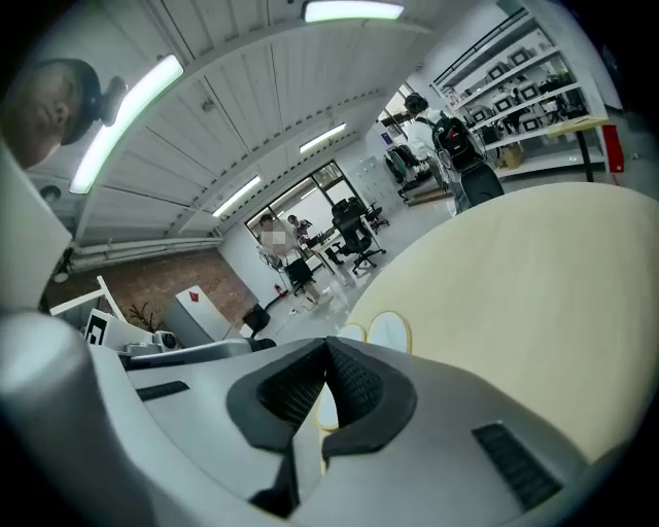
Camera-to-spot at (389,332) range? 0.35 m.
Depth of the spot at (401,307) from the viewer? 0.39 m.
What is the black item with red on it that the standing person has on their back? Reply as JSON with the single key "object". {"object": "backpack"}
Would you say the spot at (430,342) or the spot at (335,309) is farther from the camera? The spot at (335,309).
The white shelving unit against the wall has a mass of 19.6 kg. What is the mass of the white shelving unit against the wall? The white shelving unit has a mass of 19.6 kg.
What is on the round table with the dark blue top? The large round tabletop is not dark blue; it is a pale cream or light wood colour.
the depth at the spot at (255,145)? 2.30 m.
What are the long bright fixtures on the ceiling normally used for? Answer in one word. Lighting
